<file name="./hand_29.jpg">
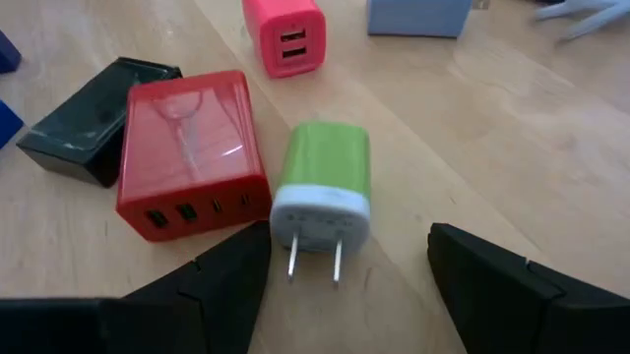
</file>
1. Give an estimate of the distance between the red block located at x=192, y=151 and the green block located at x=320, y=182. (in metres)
0.042 m
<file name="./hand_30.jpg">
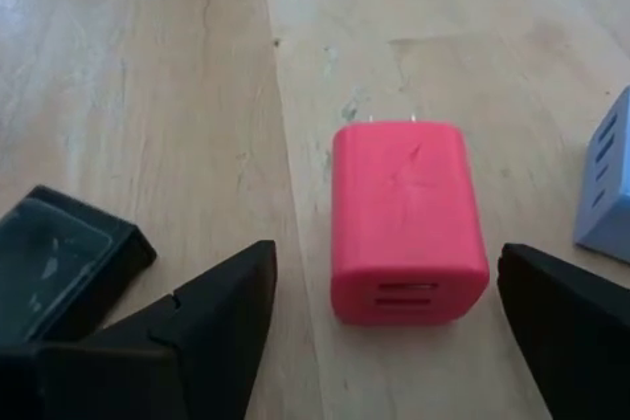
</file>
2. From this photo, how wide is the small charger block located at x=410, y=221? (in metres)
0.030 m
